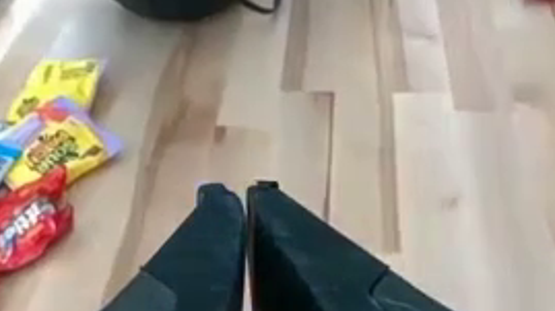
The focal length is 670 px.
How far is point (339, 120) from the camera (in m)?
0.50
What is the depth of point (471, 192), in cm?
42.8
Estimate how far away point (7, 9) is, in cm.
70.0
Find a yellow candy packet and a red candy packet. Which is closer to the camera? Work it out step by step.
Yellow candy packet: pixel (64, 79), depth: about 57.0 cm
Red candy packet: pixel (23, 223), depth: about 44.1 cm
Compare the depths: 44.1 < 57.0
Closer: red candy packet
